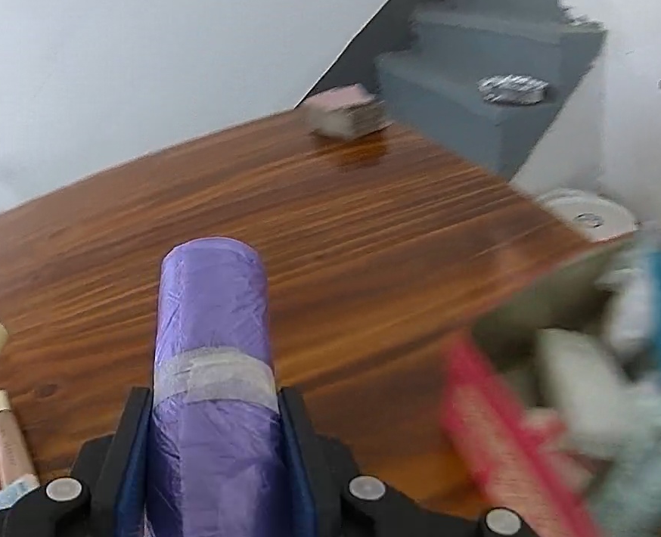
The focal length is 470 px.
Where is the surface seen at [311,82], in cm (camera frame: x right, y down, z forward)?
(-5.1, -76.5, 183.4)

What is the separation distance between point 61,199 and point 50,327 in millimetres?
363

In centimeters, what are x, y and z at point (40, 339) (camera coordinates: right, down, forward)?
(-24.3, 6.1, 33.7)

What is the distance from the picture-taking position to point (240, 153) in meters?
0.620

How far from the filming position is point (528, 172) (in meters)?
1.250

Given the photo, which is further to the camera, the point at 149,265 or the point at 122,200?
the point at 122,200

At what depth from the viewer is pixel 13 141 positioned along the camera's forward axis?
1.556 metres

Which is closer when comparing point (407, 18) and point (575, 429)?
point (575, 429)

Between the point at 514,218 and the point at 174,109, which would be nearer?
the point at 514,218

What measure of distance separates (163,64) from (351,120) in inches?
54.22

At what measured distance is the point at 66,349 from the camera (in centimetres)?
32.1

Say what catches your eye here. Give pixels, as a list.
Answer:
- red box (623,447)

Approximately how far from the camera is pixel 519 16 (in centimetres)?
138.1

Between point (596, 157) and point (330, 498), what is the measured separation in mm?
1510

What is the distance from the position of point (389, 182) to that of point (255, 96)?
4.934 ft

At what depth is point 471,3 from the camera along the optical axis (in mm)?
1695

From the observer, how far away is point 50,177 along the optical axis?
1.685 metres

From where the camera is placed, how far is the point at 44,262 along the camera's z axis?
0.459 meters
